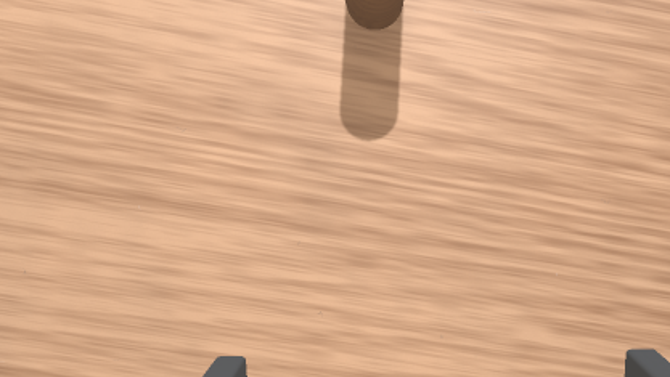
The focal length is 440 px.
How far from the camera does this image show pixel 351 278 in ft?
0.868

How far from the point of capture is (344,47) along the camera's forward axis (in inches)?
9.77

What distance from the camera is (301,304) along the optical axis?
270mm

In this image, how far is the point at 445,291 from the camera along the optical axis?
259 mm

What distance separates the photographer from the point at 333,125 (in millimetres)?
254

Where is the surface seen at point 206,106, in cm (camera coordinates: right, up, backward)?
(-7.1, 4.7, -26.1)

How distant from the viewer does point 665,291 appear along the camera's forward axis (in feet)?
0.801

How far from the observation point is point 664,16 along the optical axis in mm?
226

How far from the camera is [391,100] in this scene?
24.9cm

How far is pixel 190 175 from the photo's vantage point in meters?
0.267

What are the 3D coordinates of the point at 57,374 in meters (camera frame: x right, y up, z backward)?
(-0.167, -0.114, -0.292)
